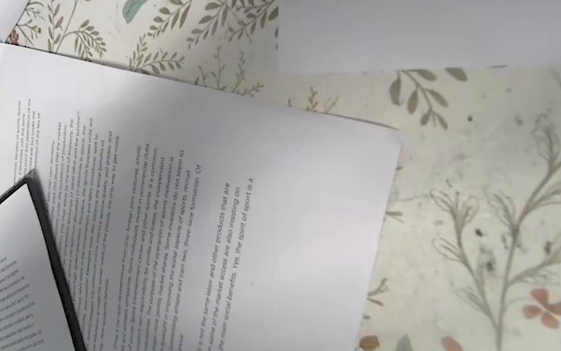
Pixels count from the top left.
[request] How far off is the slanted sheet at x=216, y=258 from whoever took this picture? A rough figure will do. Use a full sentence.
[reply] The estimated depth of the slanted sheet at x=216, y=258 from the camera is 24 cm.
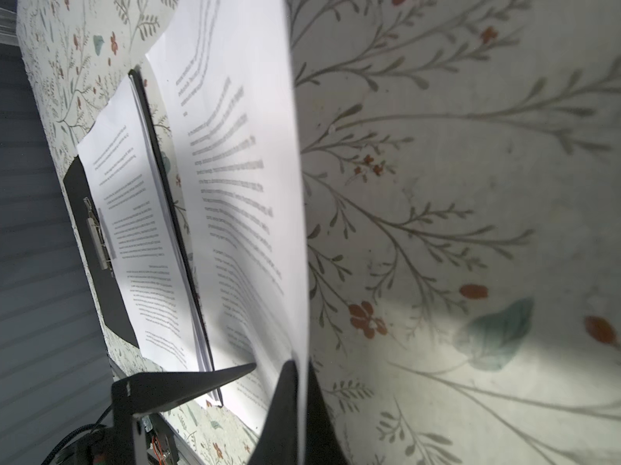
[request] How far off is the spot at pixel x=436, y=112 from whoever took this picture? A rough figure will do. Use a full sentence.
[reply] The estimated depth of the spot at pixel x=436, y=112 from the camera is 9 cm.
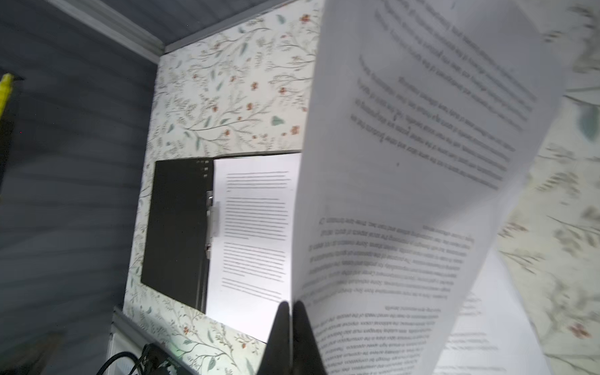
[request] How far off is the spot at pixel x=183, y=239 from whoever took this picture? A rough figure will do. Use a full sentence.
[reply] The estimated depth of the spot at pixel x=183, y=239 from the camera is 51 cm.
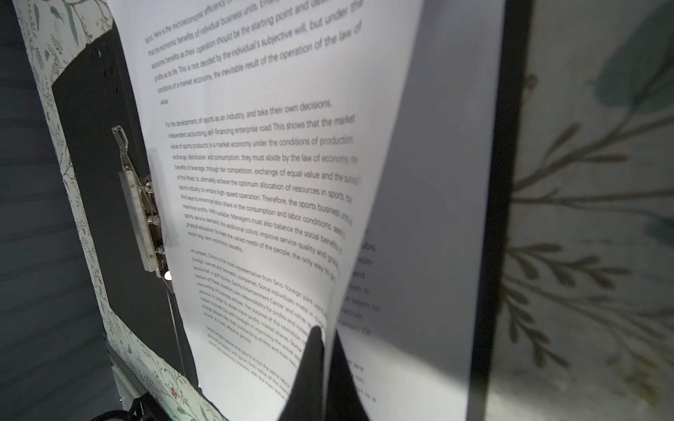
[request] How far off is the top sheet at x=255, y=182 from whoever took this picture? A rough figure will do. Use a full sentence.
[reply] The estimated depth of the top sheet at x=255, y=182 from the camera is 12 cm.
